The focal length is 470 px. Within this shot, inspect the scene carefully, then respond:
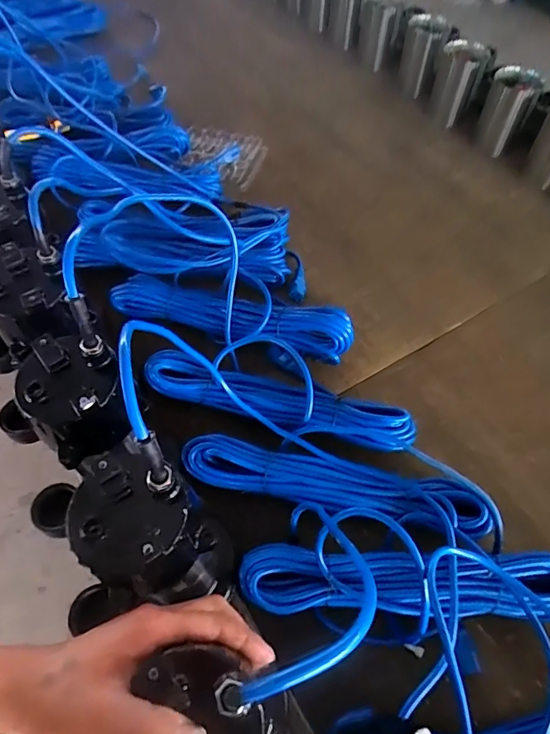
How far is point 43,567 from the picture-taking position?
1305 millimetres

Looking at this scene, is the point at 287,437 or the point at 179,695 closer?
the point at 179,695

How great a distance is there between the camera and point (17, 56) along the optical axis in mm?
860

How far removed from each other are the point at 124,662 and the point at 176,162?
33.52 inches

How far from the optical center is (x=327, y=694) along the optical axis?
476mm

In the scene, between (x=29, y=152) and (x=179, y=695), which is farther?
(x=29, y=152)

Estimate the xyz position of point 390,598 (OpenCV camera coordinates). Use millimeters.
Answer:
(116, 233, 474)

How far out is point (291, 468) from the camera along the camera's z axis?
0.544m

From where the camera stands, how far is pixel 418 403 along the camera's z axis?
2.162 feet

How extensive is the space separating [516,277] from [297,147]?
1.738ft

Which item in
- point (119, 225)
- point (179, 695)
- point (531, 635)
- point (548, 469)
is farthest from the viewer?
point (119, 225)

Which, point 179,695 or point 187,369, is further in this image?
point 187,369

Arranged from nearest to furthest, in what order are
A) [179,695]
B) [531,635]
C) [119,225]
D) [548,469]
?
1. [179,695]
2. [531,635]
3. [548,469]
4. [119,225]

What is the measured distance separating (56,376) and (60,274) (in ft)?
0.376

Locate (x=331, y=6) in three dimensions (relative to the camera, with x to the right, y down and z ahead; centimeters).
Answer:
(15.6, -99.4, 129.8)

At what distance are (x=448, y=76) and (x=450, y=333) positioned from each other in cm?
66.6

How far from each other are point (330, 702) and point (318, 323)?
1.405 feet

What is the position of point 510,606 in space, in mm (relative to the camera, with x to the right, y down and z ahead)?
(238, 242, 475)

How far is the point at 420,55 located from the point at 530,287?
2.238ft

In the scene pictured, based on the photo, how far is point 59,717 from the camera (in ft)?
0.844

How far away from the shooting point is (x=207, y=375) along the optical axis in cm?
62.1

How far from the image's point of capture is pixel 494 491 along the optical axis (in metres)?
0.597

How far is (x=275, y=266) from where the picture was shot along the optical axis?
2.439ft
